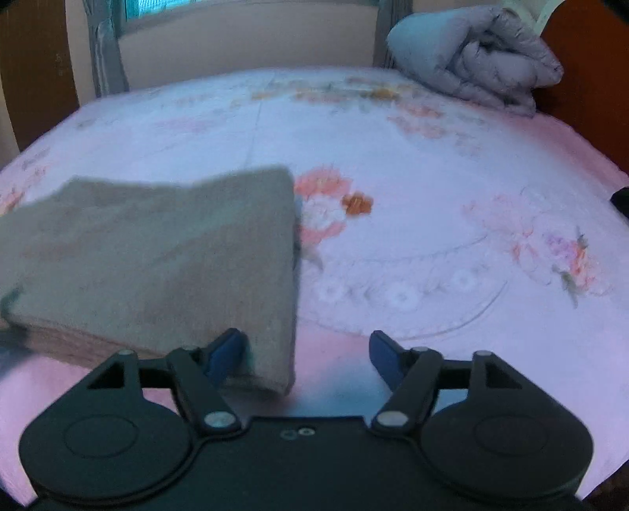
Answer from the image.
Input: What distance is the rolled grey quilt at (472, 59) from the camera at? Measure in cm.
Output: Estimated at 56.9 cm.
Input: What distance is the pants at (157, 260) from the camera at? Measure in cm.
Output: Estimated at 16.6 cm.
Input: What distance is the point at (246, 373) from the camera at? Measure in cm.
Output: Estimated at 12.2 cm.
Input: What distance is the point at (129, 67) from the camera at? Measure in cm.
Output: Estimated at 121.1 cm.
Input: What distance is the point at (85, 124) from the camera at? Measure in cm.
Output: Estimated at 68.0 cm.
